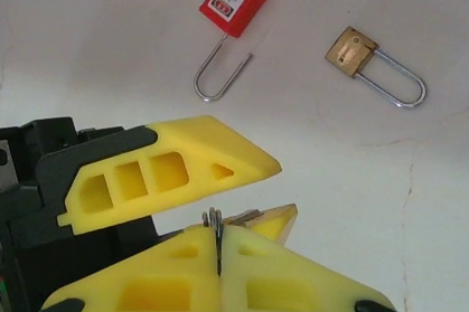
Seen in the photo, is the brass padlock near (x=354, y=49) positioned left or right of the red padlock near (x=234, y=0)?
right

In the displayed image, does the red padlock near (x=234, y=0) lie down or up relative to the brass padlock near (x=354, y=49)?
up

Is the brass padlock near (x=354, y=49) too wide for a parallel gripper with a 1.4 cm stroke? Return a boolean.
true

